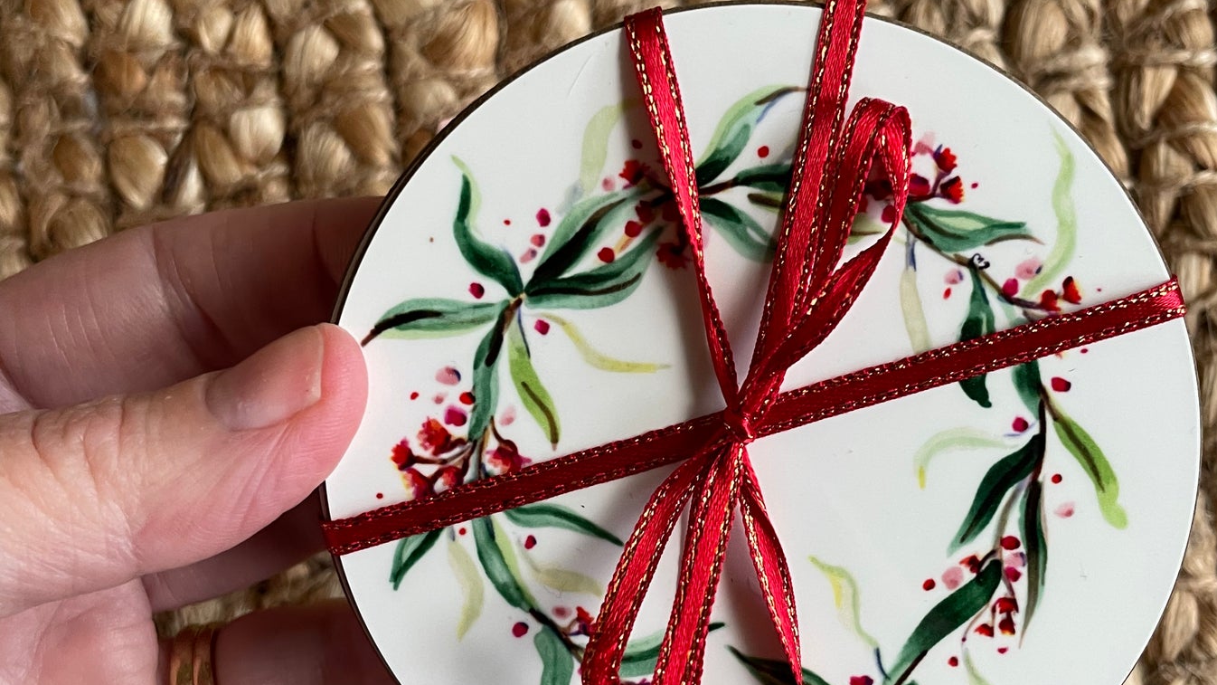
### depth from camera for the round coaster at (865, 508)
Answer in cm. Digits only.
28.4

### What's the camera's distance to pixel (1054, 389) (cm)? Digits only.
28.5

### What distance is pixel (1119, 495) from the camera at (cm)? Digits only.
28.5

